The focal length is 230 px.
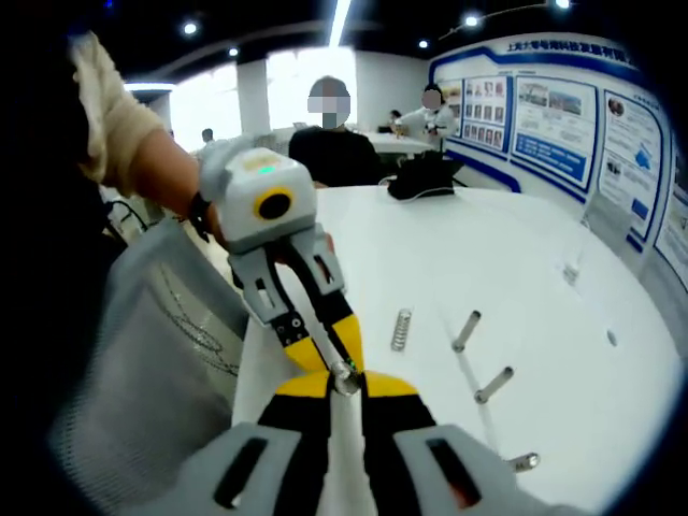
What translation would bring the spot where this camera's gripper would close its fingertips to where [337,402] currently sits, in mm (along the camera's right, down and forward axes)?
(-14, 68, 62)

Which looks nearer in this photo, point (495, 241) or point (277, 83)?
point (495, 241)

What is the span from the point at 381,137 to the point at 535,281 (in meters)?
2.536

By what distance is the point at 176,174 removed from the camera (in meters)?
0.201

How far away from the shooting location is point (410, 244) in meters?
0.407

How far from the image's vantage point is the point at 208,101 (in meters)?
2.959

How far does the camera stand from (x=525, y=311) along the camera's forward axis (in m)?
0.259

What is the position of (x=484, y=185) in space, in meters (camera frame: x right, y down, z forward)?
(1.999, -1.187, 2.722)

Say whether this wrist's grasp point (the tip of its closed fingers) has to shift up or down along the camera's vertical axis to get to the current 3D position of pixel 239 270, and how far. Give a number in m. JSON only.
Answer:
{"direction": "up", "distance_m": 0.059}

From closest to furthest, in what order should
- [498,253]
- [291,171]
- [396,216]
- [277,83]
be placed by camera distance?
[291,171] < [498,253] < [396,216] < [277,83]

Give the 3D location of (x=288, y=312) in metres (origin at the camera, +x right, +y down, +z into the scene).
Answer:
(-0.043, 0.033, 0.157)

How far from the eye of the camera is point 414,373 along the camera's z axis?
209 mm

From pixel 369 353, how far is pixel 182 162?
0.321m

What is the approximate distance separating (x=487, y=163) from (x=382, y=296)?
330.5 centimetres

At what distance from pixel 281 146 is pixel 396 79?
9.076 ft

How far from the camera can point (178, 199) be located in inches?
8.42

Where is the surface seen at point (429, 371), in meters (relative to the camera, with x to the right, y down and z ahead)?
(0.086, 0.111, 0.209)

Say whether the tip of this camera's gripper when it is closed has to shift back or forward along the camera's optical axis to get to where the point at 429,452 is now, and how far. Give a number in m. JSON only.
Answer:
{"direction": "back", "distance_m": 0.081}

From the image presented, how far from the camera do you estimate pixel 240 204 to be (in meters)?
0.128

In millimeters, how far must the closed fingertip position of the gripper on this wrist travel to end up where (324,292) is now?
64

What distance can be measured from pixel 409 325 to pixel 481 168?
3.456m

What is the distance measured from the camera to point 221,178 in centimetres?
12.8

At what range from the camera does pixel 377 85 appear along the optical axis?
3.405 m

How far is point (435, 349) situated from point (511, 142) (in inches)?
118.71

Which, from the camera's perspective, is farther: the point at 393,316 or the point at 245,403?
the point at 393,316

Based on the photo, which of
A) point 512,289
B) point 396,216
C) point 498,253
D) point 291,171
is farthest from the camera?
point 396,216

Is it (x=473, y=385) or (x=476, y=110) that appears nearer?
(x=473, y=385)
